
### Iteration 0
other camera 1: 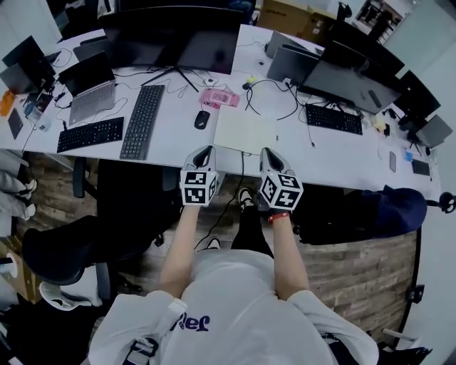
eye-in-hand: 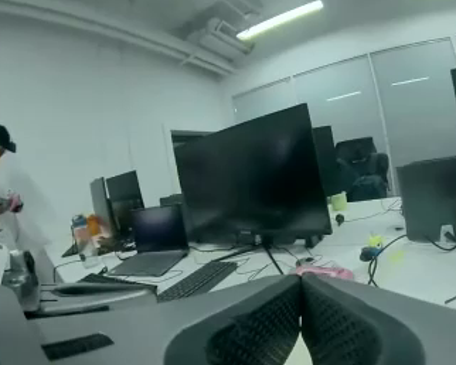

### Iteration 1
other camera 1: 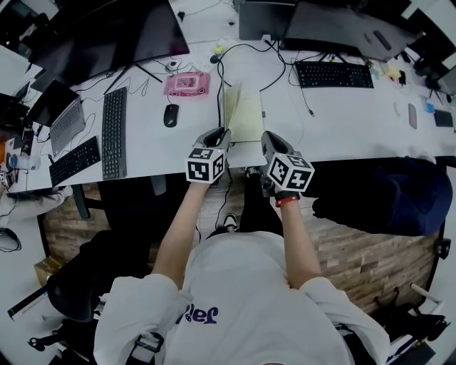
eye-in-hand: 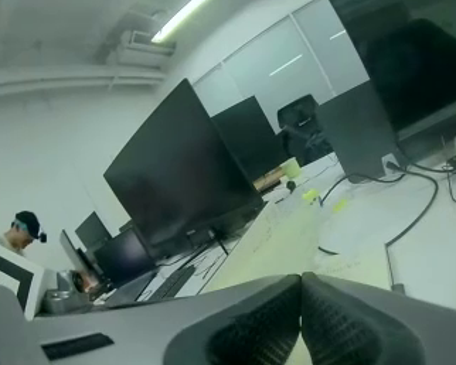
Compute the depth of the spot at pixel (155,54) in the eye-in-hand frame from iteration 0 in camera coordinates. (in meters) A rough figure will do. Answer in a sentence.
Relative to the camera, the spot at pixel (155,54) in the eye-in-hand frame from iteration 0 sits at a depth of 3.1 m.

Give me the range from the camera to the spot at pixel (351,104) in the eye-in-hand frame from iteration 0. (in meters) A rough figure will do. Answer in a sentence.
The distance from the camera to the spot at pixel (351,104) in the eye-in-hand frame from iteration 0 is 2.6 m.

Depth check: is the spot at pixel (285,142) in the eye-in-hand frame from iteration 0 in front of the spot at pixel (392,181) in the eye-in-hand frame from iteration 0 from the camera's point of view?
yep

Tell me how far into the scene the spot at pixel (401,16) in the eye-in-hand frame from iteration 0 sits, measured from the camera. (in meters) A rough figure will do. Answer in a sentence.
The distance between the lens and the spot at pixel (401,16) in the eye-in-hand frame from iteration 0 is 1.8 m.

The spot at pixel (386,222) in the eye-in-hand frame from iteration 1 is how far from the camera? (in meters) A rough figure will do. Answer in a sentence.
The range from the camera to the spot at pixel (386,222) in the eye-in-hand frame from iteration 1 is 0.3 m.

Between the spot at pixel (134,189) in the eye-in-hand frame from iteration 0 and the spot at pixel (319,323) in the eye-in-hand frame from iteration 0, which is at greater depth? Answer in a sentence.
Of the spot at pixel (134,189) in the eye-in-hand frame from iteration 0 and the spot at pixel (319,323) in the eye-in-hand frame from iteration 0, the more remote from the camera is the spot at pixel (134,189) in the eye-in-hand frame from iteration 0.

